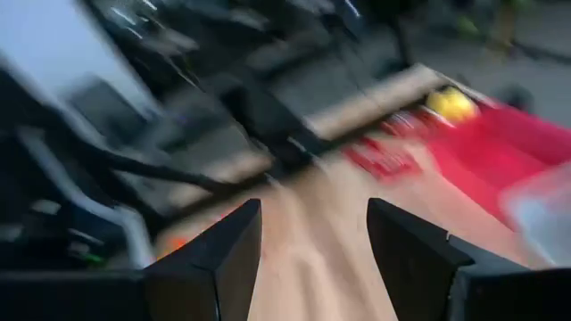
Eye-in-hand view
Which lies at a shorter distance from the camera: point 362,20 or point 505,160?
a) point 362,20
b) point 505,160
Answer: b
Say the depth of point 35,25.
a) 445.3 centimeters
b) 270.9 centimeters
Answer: b
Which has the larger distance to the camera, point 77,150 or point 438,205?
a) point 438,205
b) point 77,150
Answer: b
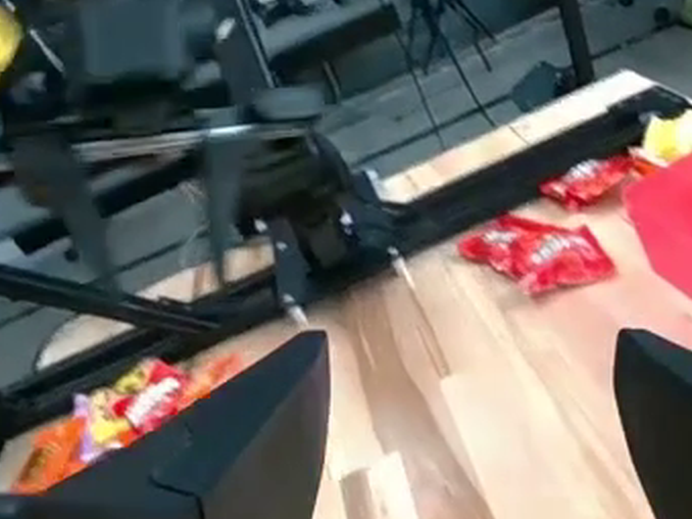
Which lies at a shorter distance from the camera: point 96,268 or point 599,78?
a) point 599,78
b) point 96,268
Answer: b
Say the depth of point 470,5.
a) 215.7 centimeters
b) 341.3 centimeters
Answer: b
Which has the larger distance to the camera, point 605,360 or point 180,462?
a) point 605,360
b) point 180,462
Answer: a
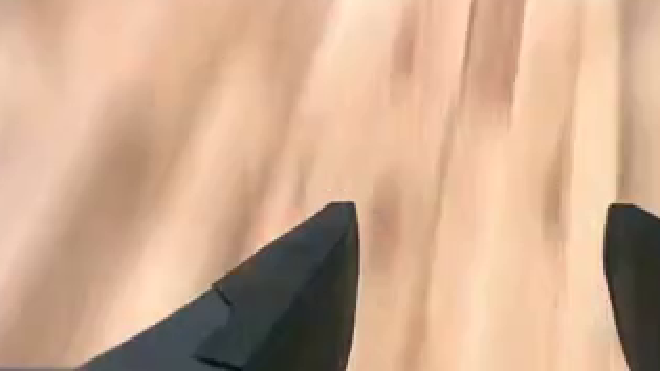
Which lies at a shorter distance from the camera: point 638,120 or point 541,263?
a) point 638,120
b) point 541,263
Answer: b
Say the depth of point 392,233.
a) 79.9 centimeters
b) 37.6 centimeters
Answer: b
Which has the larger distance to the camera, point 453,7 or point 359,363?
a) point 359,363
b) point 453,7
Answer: b
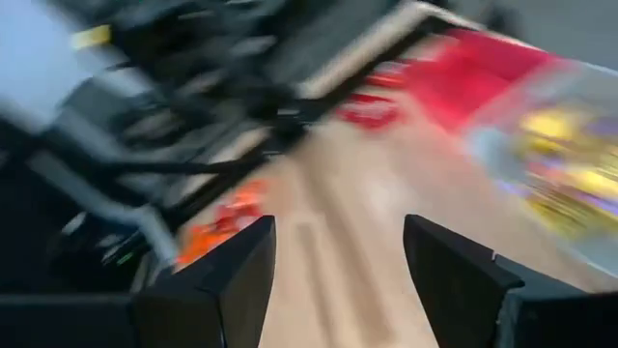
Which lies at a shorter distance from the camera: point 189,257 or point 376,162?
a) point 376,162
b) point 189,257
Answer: a
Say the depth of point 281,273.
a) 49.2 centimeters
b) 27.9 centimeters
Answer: a
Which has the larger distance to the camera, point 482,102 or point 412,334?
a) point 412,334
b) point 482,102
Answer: b
